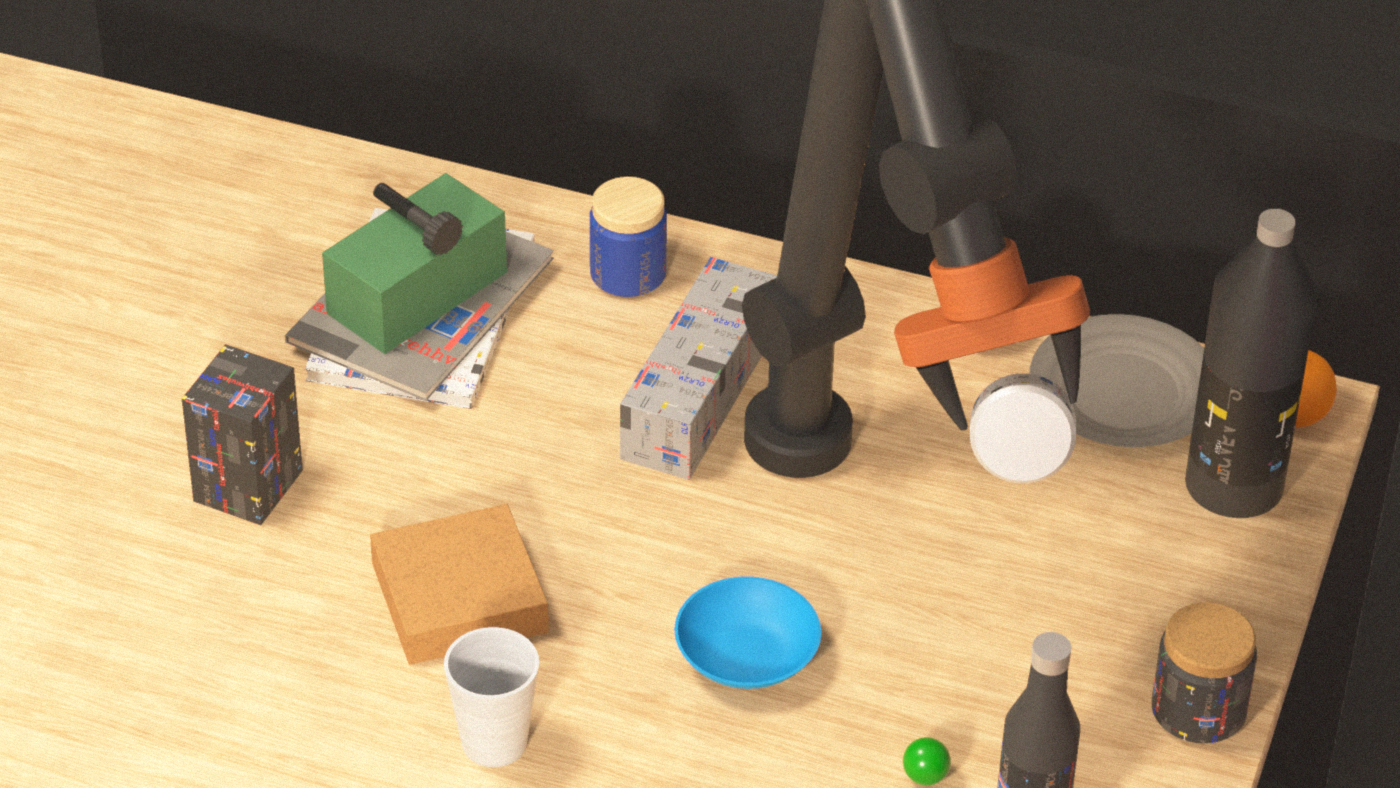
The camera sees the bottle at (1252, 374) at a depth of 317 centimetres.
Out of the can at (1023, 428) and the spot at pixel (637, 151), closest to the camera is the can at (1023, 428).
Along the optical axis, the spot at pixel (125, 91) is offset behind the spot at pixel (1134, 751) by 60 centimetres.
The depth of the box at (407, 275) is 335 centimetres.
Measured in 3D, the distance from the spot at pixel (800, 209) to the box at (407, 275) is 43 centimetres.
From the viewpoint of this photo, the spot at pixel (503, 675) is 308 centimetres away.
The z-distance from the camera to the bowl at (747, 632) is 318 centimetres.
